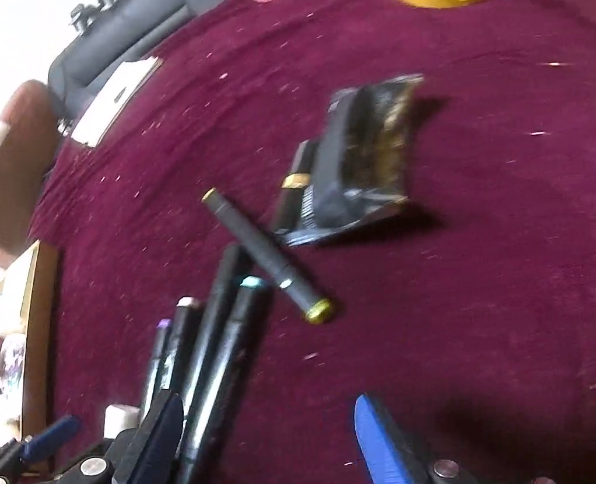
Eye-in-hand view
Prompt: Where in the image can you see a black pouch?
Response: column 361, row 158

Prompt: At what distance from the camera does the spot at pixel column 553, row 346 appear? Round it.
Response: approx. 5 inches

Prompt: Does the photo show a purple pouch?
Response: no

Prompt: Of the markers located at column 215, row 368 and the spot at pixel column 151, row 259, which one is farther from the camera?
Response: the spot at pixel column 151, row 259

